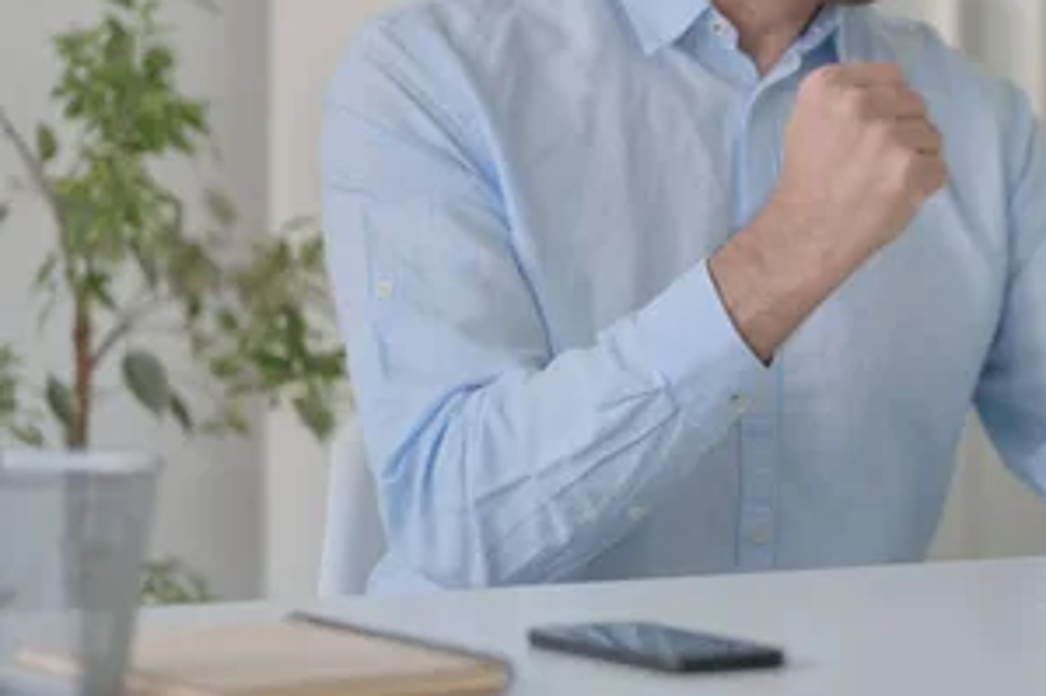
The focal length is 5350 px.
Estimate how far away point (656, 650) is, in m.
2.52
